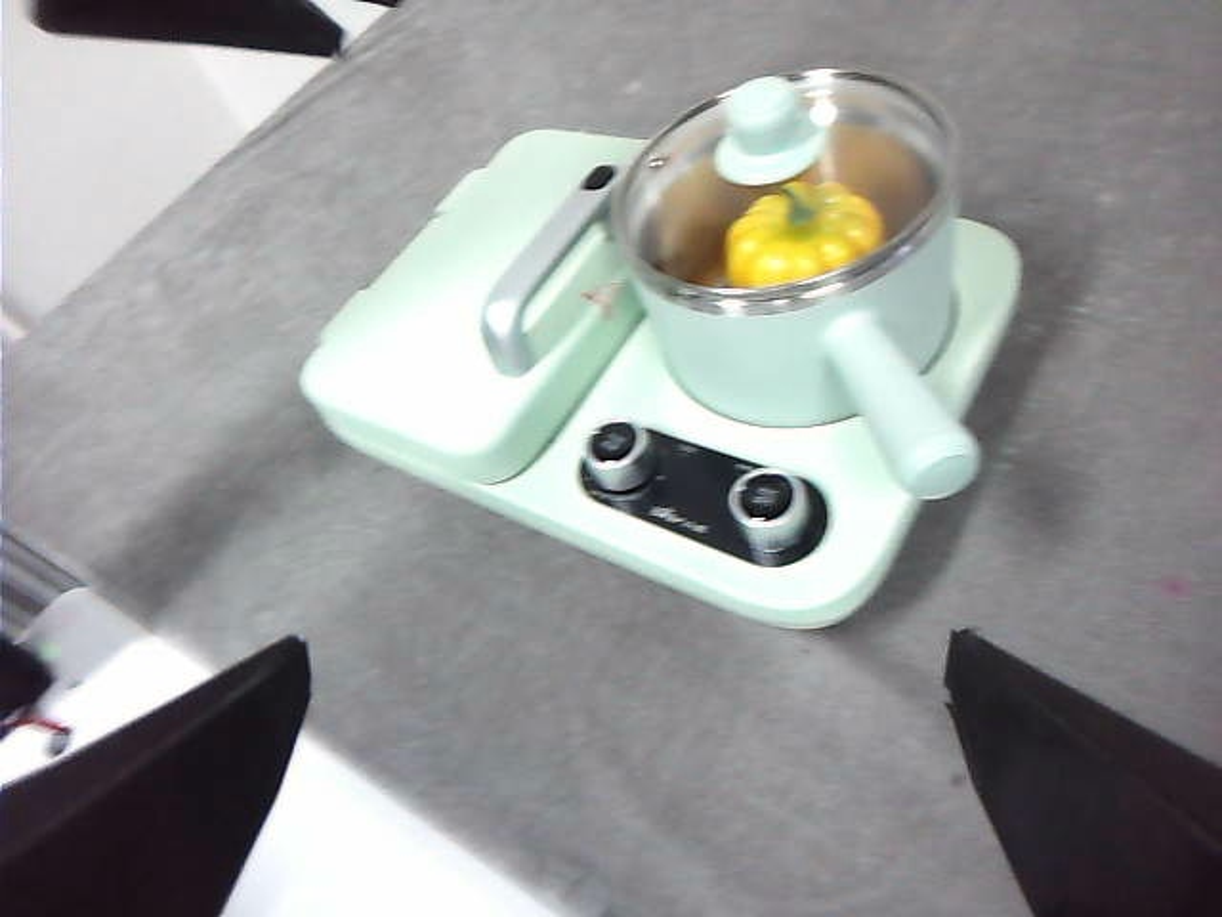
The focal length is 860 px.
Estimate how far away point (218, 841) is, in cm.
10.1
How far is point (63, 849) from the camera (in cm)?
7.7
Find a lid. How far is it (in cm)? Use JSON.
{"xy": [787, 205], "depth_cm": 43.9}
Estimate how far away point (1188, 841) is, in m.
0.076
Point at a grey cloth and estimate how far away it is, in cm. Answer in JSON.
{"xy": [652, 753], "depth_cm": 40.4}
